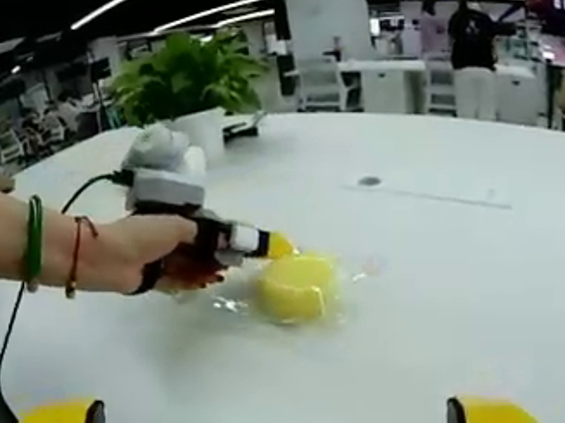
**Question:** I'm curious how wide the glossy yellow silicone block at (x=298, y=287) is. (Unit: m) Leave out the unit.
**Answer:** 0.076

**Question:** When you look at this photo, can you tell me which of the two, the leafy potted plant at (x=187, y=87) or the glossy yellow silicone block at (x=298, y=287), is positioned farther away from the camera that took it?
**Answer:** leafy potted plant

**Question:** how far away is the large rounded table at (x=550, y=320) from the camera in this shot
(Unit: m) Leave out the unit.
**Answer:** 0.273

